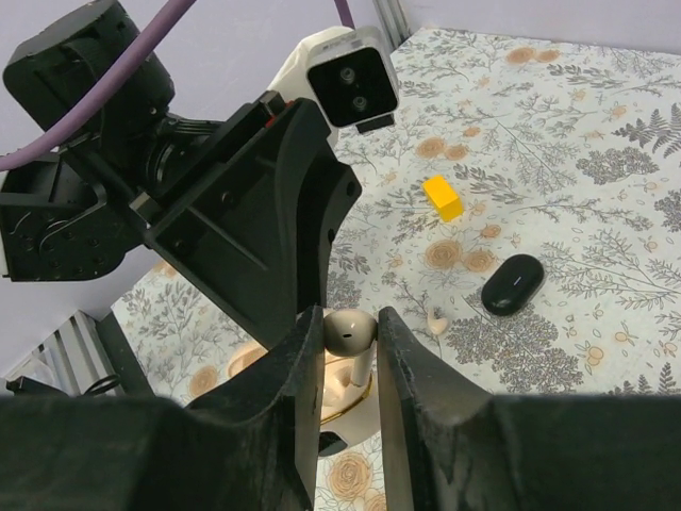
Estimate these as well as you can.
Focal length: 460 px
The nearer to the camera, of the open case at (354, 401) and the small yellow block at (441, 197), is the open case.
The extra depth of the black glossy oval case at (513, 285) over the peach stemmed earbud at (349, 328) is 11 inches.
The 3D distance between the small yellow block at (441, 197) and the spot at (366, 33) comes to 12 inches.
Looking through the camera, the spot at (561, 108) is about 22 inches away.
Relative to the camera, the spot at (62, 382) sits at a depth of 25 inches.
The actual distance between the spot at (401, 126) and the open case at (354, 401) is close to 22 inches.
